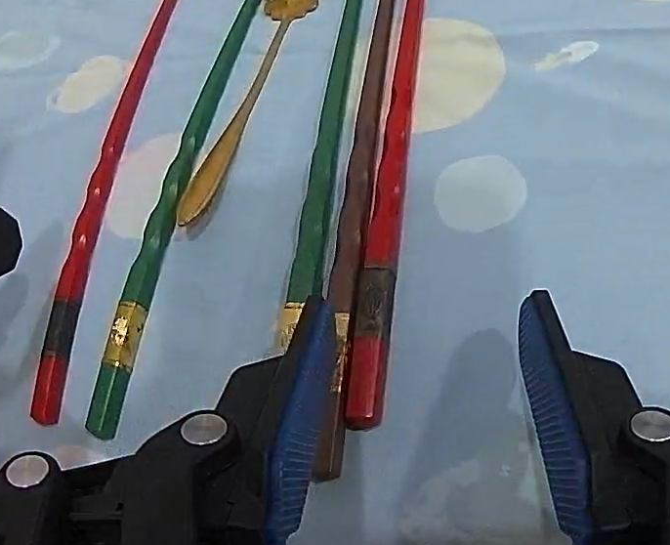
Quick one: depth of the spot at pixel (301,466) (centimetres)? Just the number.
9.1
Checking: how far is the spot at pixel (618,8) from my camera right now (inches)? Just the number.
6.6
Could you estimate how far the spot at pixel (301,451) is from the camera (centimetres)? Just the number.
9.3
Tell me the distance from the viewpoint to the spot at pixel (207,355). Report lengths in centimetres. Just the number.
15.9
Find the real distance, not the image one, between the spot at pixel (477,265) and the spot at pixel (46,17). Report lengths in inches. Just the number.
10.9
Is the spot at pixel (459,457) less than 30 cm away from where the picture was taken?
Yes
